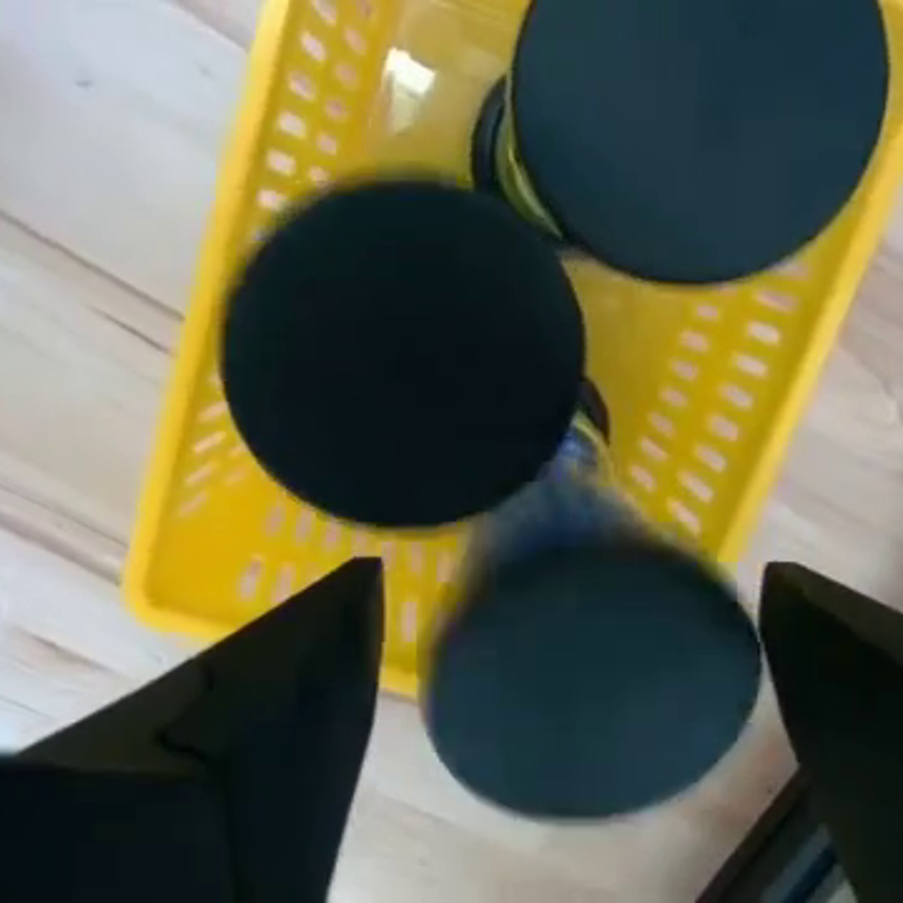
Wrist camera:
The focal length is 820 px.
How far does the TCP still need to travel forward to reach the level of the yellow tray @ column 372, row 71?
105 mm
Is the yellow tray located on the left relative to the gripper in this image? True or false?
true
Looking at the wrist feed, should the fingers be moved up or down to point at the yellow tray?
up
